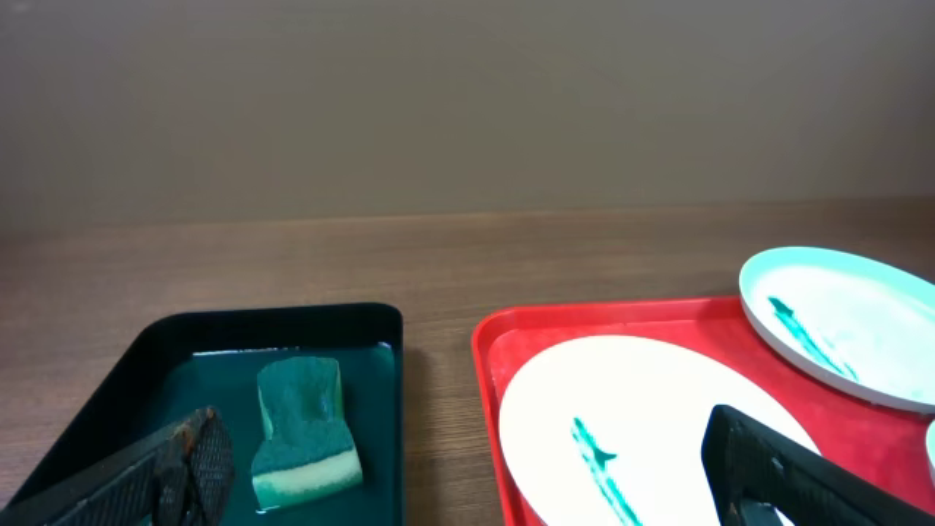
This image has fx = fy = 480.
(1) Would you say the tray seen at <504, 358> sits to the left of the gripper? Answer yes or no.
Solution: No
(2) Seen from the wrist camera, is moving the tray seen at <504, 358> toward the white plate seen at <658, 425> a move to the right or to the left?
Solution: right
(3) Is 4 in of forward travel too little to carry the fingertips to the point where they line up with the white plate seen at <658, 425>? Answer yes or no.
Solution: Yes
